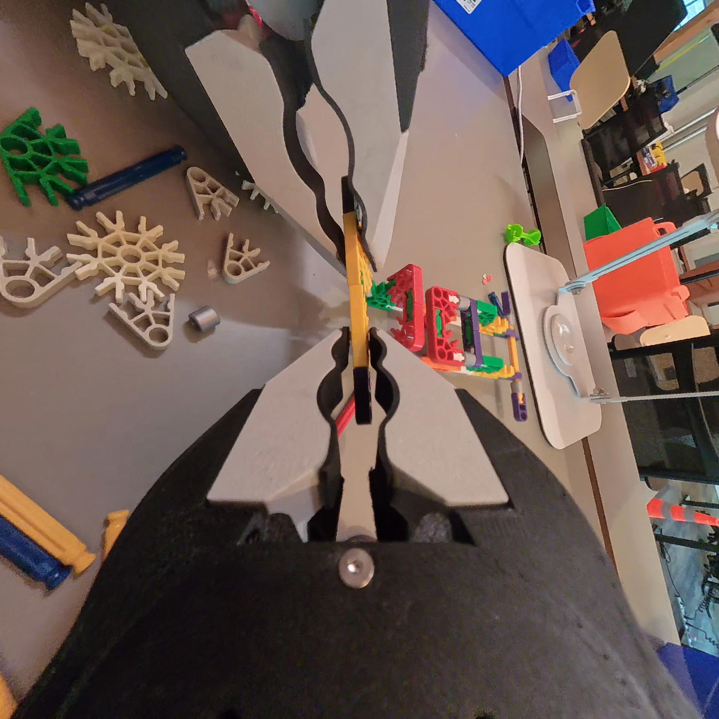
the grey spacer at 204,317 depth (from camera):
130 mm
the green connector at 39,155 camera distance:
111 mm
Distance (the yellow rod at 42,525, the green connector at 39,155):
129 mm
